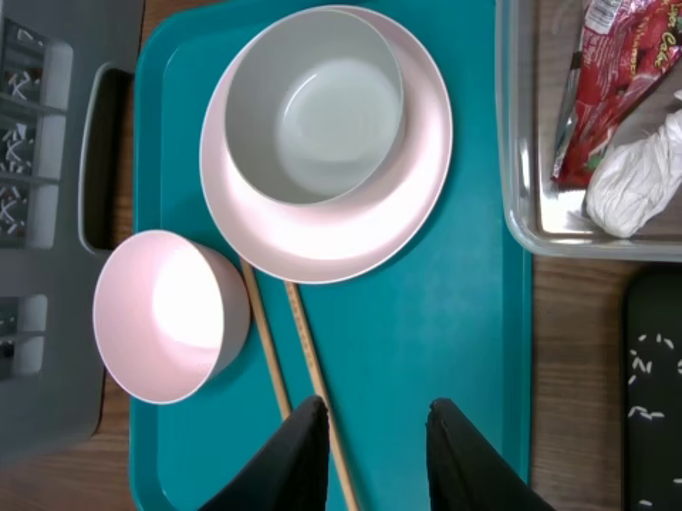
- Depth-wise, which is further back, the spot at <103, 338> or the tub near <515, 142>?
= spot at <103, 338>
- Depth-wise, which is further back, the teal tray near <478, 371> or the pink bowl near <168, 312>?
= pink bowl
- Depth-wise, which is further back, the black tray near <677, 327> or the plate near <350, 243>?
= plate
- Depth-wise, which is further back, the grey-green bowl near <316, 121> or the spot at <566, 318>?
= grey-green bowl near <316, 121>
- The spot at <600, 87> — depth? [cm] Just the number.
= 24.3
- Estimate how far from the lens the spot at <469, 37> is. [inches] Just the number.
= 11.3
